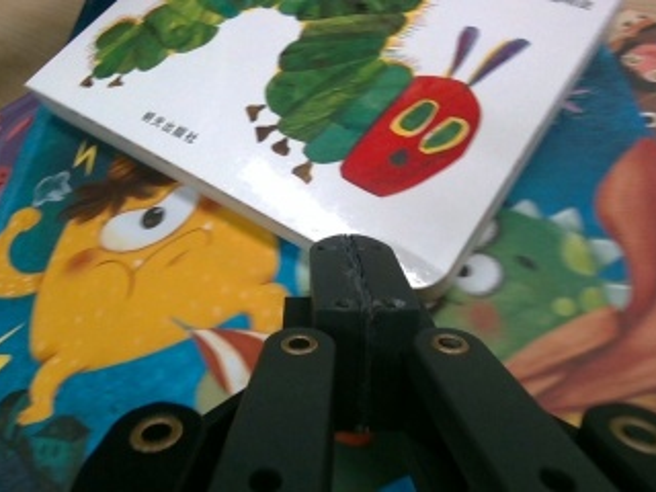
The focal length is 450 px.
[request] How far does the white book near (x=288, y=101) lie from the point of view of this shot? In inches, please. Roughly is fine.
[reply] 5 inches
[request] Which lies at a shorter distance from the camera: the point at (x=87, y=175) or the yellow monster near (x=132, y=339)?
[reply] the yellow monster near (x=132, y=339)
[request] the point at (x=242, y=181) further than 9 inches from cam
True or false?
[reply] false
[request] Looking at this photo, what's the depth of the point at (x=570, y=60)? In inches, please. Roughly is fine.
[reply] 5 inches
